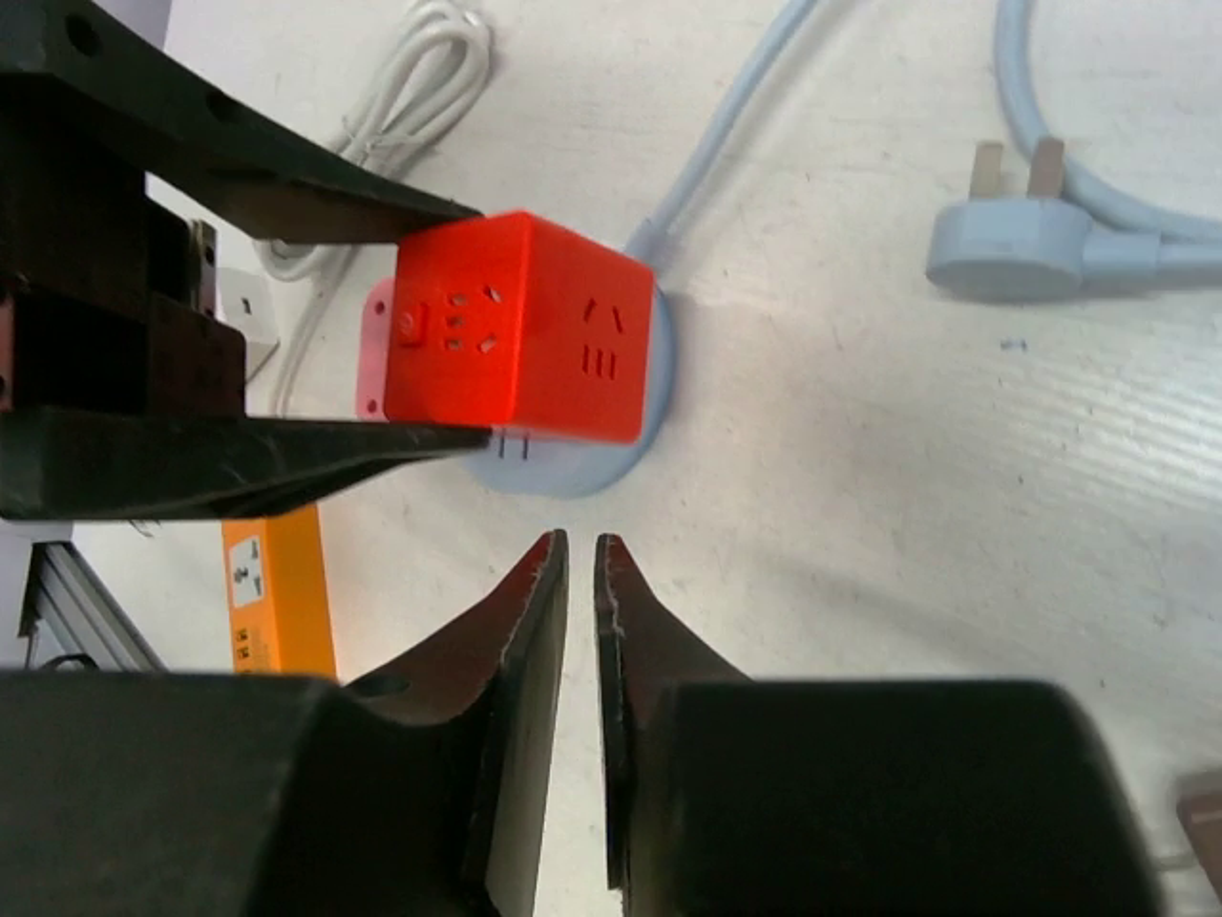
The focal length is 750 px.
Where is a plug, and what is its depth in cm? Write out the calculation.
Pixel: (1033, 247)
Endpoints: (1039, 144), (1046, 299)
Span in the image = √((1046 − 1039)² + (299 − 144)²) = 155 px
Real span ≈ 3.8 cm
Distance = focal length × real span / span in the image = 750 × 3.8 / 155 = 18.4 cm
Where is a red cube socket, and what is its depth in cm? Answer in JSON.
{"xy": [520, 319], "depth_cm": 19.7}
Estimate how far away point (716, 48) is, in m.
0.27
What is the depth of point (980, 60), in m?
0.21
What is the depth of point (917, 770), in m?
0.03
